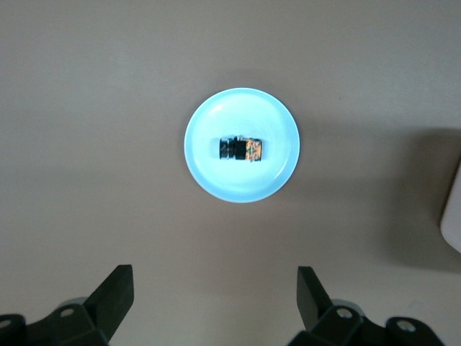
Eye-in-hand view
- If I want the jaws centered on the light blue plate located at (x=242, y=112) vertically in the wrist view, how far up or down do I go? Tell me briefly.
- That's 13.9cm up, gripper frame.
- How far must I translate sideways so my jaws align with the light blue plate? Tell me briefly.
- I'd say 2.5cm right.
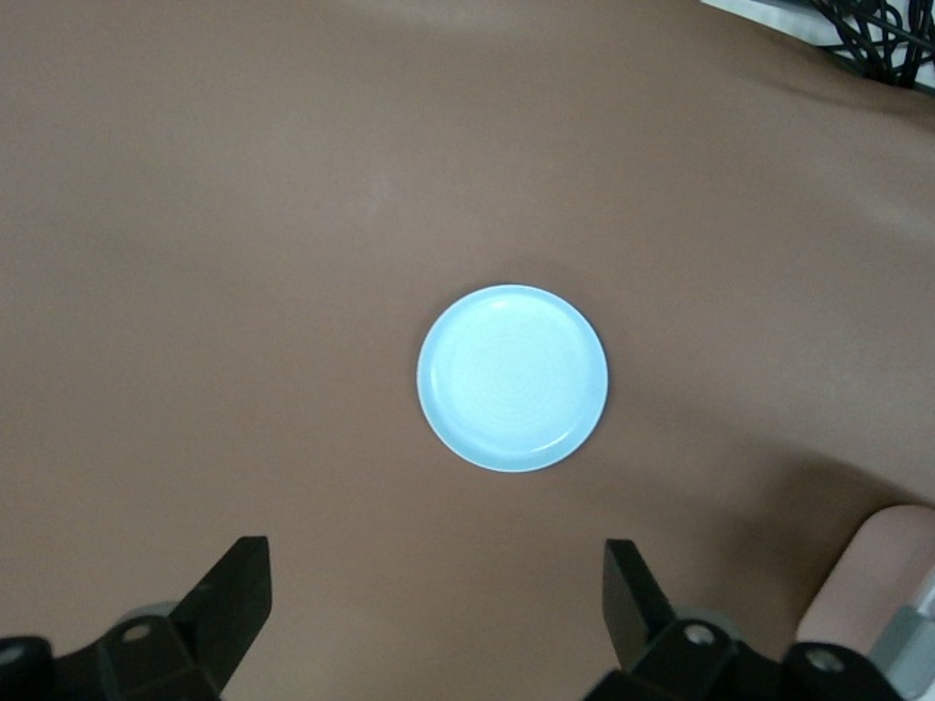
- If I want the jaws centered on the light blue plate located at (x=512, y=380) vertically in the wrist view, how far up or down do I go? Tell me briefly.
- That's 0.3cm up, gripper frame.
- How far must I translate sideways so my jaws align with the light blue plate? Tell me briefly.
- I'd say 4.9cm right.
